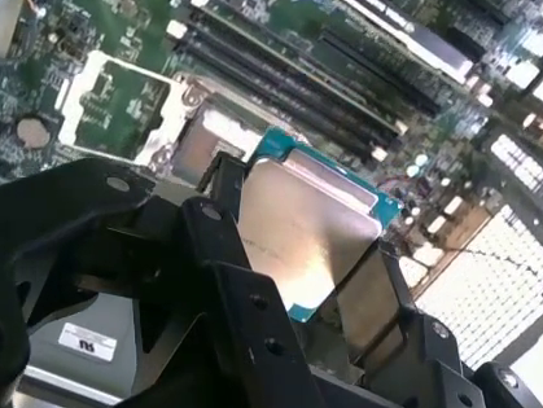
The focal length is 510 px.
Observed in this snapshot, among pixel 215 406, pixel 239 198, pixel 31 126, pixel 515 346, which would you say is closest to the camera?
pixel 215 406

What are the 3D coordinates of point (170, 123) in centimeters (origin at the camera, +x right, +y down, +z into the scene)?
(-6.4, -5.0, 33.0)

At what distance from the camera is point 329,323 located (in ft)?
1.377

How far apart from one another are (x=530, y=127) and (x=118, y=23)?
0.245 metres

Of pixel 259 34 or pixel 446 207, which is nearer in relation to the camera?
pixel 259 34

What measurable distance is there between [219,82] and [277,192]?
0.204 m

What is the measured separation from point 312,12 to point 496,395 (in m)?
0.255

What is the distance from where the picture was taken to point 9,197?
0.284ft

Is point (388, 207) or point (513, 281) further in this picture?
point (513, 281)

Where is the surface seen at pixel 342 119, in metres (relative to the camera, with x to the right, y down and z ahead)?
(0.046, -0.054, 0.332)

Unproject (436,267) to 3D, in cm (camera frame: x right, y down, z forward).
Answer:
(11.5, 4.4, 35.3)

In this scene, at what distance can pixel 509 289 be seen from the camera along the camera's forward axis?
0.929 feet

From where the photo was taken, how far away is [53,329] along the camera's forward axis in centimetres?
27.6

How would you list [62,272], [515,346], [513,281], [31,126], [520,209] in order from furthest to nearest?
[31,126] > [520,209] > [513,281] > [515,346] > [62,272]

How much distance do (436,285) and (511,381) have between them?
246 millimetres

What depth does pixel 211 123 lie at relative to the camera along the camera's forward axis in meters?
0.336

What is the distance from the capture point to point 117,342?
0.959 feet

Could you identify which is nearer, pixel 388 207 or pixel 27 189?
pixel 27 189

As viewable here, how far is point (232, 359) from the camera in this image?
0.241ft

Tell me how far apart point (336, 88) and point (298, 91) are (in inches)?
0.93

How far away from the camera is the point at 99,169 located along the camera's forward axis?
10.7 cm

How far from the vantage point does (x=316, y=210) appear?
0.140 m

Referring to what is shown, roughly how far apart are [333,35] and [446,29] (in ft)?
0.223
